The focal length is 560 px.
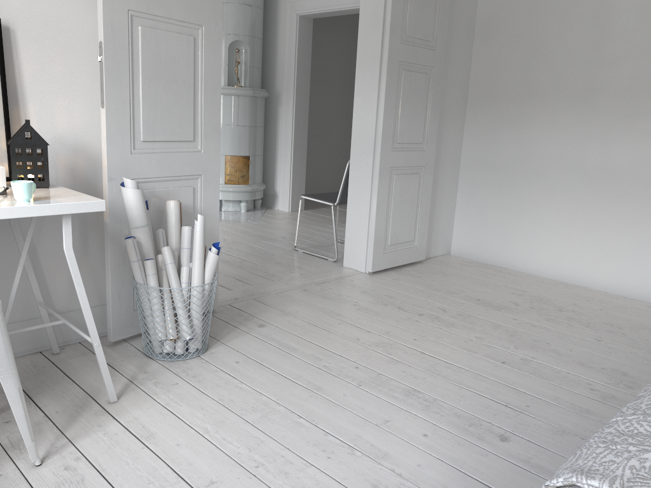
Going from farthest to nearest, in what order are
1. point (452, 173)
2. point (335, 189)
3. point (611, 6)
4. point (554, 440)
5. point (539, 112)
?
point (335, 189) → point (452, 173) → point (539, 112) → point (611, 6) → point (554, 440)

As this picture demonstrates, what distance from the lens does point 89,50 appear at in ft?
8.00

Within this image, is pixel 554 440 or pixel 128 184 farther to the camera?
pixel 128 184

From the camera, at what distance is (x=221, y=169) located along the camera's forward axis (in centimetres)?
609

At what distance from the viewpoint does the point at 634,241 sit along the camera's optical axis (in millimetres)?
3848

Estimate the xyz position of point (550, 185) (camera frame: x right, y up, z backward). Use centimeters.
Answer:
(168, 42, -421)

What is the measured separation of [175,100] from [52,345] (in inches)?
48.9

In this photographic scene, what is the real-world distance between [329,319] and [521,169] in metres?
2.17

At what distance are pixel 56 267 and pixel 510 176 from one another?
3324 mm

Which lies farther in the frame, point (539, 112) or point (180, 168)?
point (539, 112)

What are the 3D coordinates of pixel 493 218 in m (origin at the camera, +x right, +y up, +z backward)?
(1.36, 0.19, -4.57)

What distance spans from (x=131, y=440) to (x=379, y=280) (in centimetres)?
232

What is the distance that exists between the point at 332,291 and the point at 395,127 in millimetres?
1240

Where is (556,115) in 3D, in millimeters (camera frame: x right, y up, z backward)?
(1687, 925, -4115)

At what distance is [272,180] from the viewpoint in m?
6.60

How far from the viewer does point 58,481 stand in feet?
5.47

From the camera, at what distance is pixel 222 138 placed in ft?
19.8

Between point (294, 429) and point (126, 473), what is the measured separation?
0.58 m

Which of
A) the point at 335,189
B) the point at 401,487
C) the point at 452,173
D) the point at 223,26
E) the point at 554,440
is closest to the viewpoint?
the point at 401,487

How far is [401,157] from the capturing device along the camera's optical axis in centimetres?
403

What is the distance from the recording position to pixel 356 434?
2003 millimetres

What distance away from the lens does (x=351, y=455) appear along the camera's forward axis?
1874mm

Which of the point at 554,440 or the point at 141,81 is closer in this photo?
the point at 554,440
